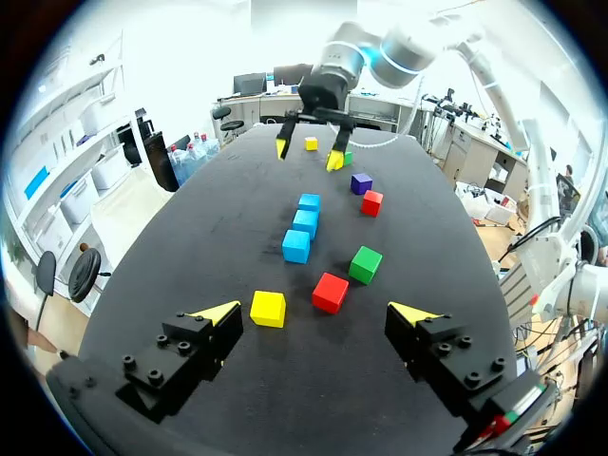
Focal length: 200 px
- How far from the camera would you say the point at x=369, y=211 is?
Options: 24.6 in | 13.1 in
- 13.1 in
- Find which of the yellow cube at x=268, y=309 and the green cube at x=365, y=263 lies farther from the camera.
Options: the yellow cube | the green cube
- the green cube
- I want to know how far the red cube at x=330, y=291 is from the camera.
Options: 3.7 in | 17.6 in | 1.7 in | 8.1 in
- 8.1 in
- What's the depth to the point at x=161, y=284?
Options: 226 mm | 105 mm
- 226 mm
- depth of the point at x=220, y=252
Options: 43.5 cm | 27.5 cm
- 27.5 cm
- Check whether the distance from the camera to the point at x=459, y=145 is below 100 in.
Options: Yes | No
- Yes
